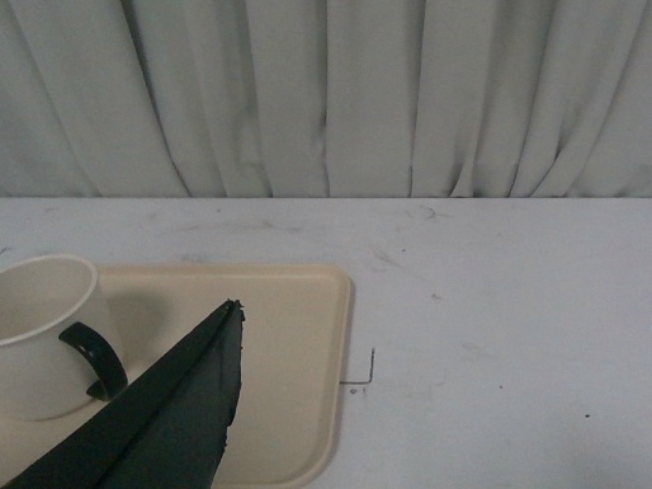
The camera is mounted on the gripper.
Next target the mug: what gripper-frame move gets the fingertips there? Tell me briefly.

Estimate: 234 mm left, 183 mm down and 162 mm forward.

